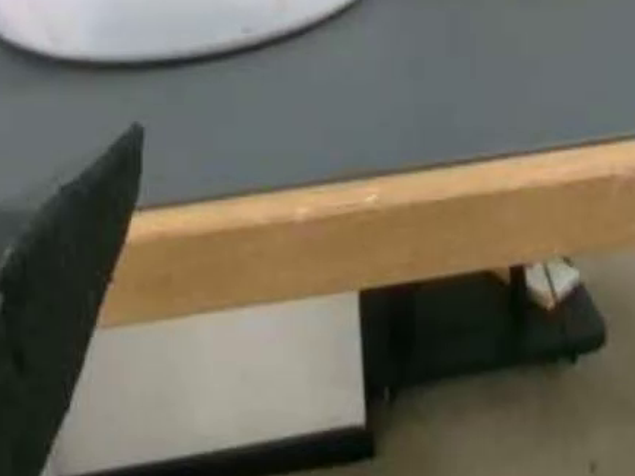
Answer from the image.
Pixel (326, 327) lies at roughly 111.2 cm from the camera.
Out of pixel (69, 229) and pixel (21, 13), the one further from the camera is pixel (21, 13).
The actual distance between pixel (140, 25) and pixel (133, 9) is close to 0.6 cm.
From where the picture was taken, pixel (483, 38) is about 30.0 cm away.
